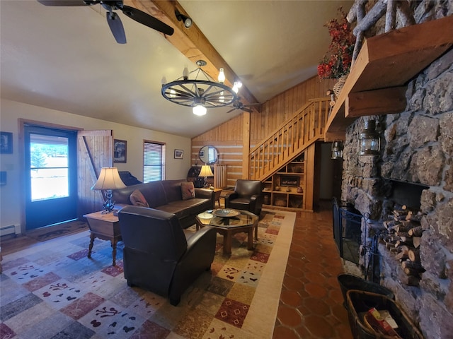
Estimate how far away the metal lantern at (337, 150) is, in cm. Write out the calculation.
Endpoints: (337, 141), (337, 159)
Real size: about 31.8 cm
Size in pixels = 159 - 141 = 18 px
Focal length: about 190 px
Depth = focal length * real size / size in pixels = 190 * 31.8 / 18 = 335.7 cm
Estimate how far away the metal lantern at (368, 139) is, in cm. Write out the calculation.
Endpoints: (368, 119), (368, 156)
Real size: about 34.7 cm
Size in pixels = 156 - 119 = 37 px
Depth = focal length * real size / size in pixels = 190 * 34.7 / 37 = 178.2 cm
